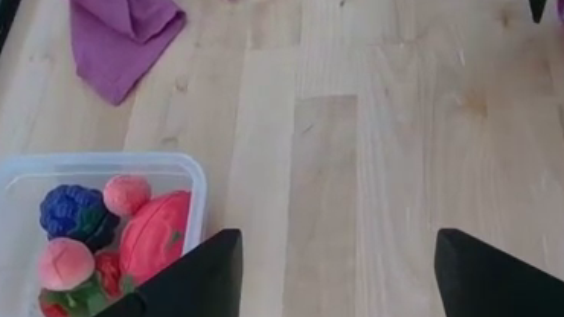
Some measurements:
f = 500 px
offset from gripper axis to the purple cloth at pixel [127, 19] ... 6.5 in to the left, then 1.3 in up.
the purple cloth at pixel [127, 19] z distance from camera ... 17.2 in.
